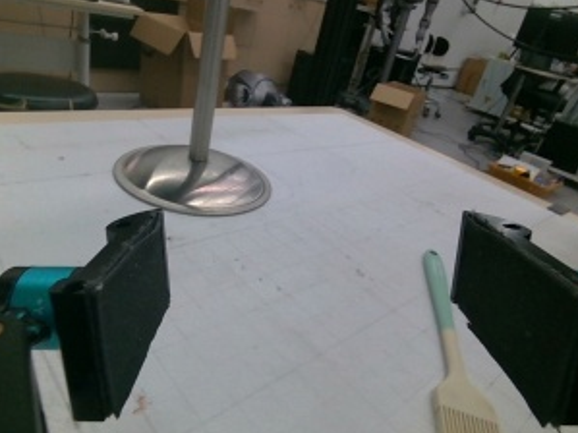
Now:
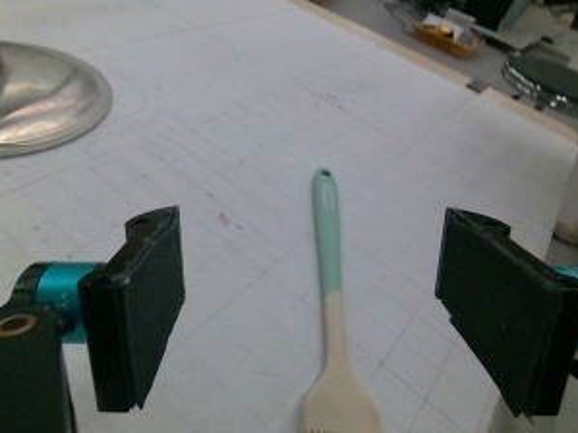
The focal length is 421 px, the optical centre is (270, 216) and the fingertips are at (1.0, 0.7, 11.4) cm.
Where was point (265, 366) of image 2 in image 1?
[402, 366]
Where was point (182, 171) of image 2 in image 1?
[326, 239]
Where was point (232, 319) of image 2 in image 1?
[374, 335]
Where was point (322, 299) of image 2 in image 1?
[439, 333]
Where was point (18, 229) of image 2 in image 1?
[226, 258]
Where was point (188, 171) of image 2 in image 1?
[330, 239]
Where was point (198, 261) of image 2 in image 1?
[344, 296]
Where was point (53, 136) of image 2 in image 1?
[236, 207]
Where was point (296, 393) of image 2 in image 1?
[428, 387]
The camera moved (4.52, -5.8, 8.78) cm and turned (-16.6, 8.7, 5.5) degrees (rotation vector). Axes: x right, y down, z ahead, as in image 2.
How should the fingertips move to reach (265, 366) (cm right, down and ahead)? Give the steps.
Same point in image 1: (402, 366)
Lens distortion: small
With the camera's turn undone = (402, 366) rotated by (16.6, -8.7, -5.5) degrees = (336, 226)
Disparity in y = 226 − 366 = -140 px
Pixels from centre = 226 − 216 = 10 px
Depth = (focal length × move down − pixels from centre × move ahead) / disparity = (421 × (-5.8) − 10 × 8.78) / (-140) = (-2441.8 − 87.8) / (-140) = -2529.6 / (-140) = 18.1 cm
Right of the camera = (x − centre x) × depth / focal length = (265 − 270) × 18.1 / 421 = -0.2 cm
Down from the camera = (y − centre y) × depth / focal length = (366 − 216) × 18.1 / 421 = 6.4 cm
From the fingertips = (right, down, depth) − fingertips = (-0.2, 6.4, 18.1) − (1.0, 0.7, 11.4) = (-1.2, 5.7, 6.7) cm
Is that point where the fingertips would close? no
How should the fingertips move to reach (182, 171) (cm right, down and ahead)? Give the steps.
Same point in image 1: (326, 239)
Lens distortion: small
With the camera's turn undone = (326, 239) rotated by (16.6, -8.7, -5.5) degrees = (258, 113)
Disparity in x = 258 − 182 = 76 px
Pixels from centre = 258 − 270 = -12 px
Depth = (focal length × move right − pixels from centre × move ahead) / disparity = (421 × 4.52 − (-12) × 8.78) / 76 = (1902.92 − (-105.36)) / 76 = 2008.28 / 76 = 26.4 cm
Right of the camera = (x − centre x) × depth / focal length = (182 − 270) × 26.4 / 421 = -5.5 cm
Down from the camera = (y − centre y) × depth / focal length = (171 − 216) × 26.4 / 421 = -2.8 cm
From the fingertips = (right, down, depth) − fingertips = (-5.5, -2.8, 26.4) − (1.0, 0.7, 11.4) = (-6.5, -3.5, 15.0) cm
Is that point where the fingertips would close? no
